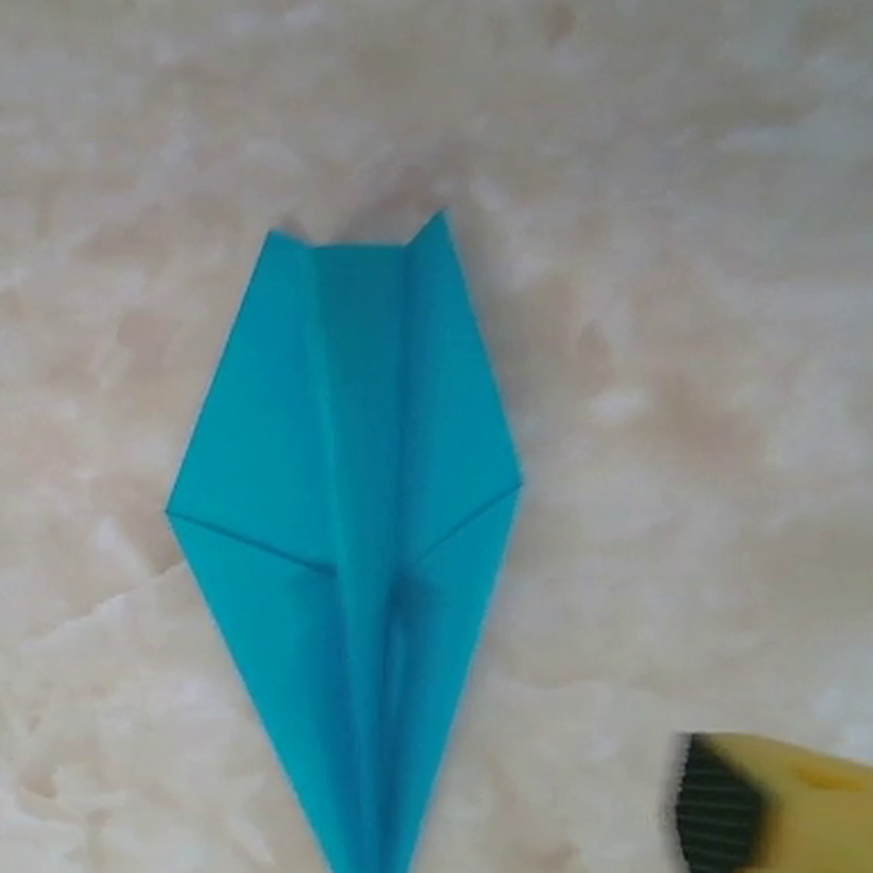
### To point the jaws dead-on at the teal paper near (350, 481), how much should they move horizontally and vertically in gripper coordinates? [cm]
Right by 0.8cm, then down by 5.4cm

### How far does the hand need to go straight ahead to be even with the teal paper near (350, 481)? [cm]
Approx. 16.5cm

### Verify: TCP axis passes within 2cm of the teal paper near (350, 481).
Nope

